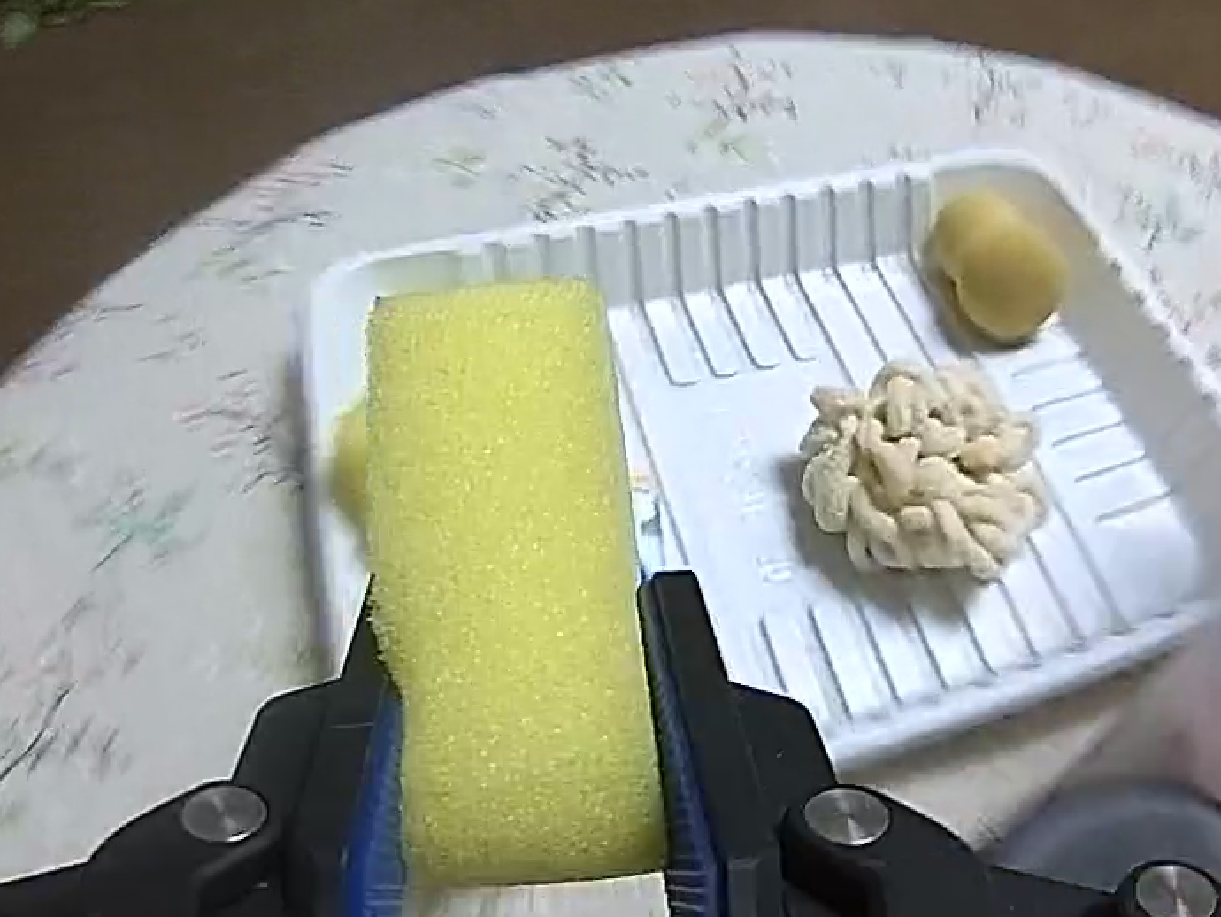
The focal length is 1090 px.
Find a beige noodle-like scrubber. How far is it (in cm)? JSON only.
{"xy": [913, 475], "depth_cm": 27.7}
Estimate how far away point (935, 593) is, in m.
0.290
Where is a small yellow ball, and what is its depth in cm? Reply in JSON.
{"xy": [997, 259], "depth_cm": 33.9}
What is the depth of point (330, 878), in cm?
7.2
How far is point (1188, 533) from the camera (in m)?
0.294
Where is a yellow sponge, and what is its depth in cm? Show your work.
Pixel: (505, 544)
Endpoints: (367, 599), (636, 571)
Span in pixels = √((636 - 367)² + (599 - 571)²) = 270 px
True span ≈ 2.6 cm
Distance from the camera = focal length · true span / span in pixels = 1090 · 2.6 / 270 = 10.5 cm
